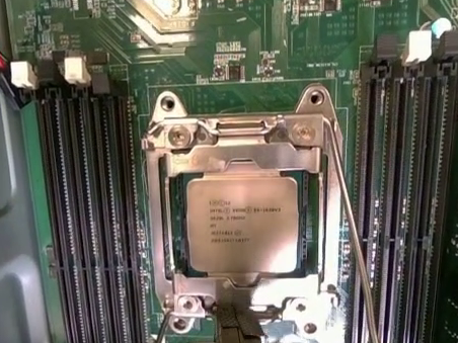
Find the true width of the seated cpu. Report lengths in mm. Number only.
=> 44
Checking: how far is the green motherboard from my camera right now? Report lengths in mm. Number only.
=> 146
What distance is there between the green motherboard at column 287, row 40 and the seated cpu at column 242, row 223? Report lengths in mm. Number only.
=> 70
